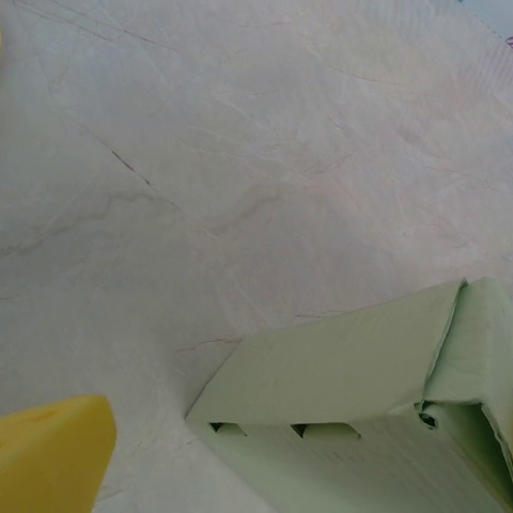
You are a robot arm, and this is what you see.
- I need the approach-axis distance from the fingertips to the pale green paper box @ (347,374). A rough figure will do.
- 9 millimeters.
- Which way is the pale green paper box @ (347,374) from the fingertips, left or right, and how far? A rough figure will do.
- Right by 6 millimeters.
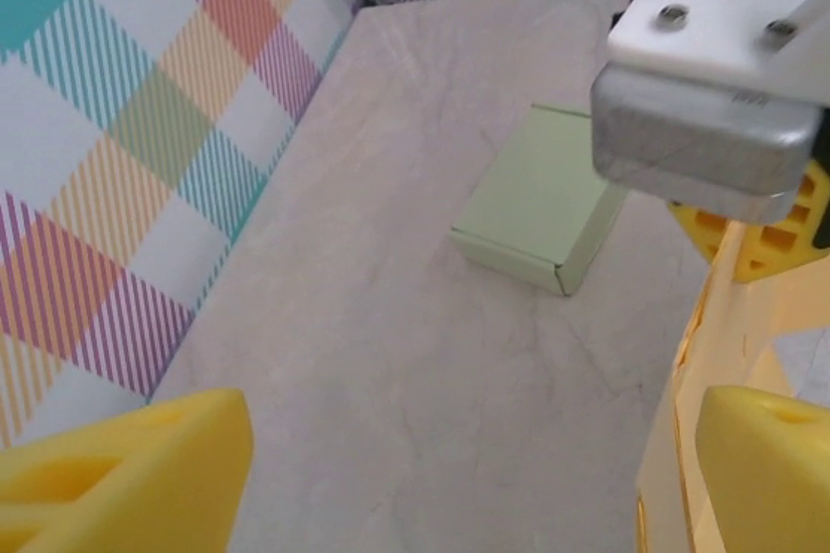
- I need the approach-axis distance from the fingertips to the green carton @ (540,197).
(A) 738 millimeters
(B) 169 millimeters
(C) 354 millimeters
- C
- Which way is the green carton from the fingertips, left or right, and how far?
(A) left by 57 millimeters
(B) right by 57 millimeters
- B
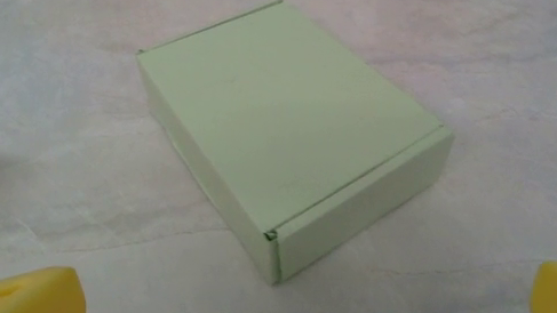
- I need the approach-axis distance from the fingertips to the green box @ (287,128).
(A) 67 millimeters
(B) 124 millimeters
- B
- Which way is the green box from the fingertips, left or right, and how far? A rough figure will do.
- Left by 7 millimeters.
